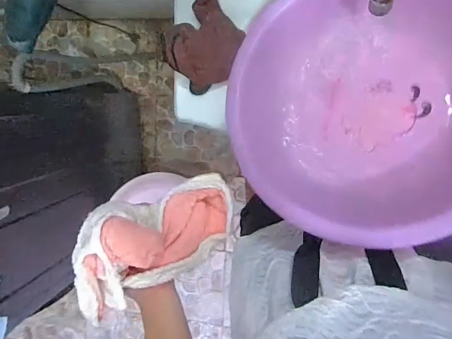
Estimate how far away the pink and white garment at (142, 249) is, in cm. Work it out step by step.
Edge pixels: (74, 279), (229, 187)
Physical size ~ 21.7 cm
Size in pixels = sqrt((229 - 74)**2 + (279 - 187)**2) = 180 px
Focal length ~ 370 px
Depth = focal length * physical size / size in pixels = 370 * 21.7 / 180 = 44.6 cm
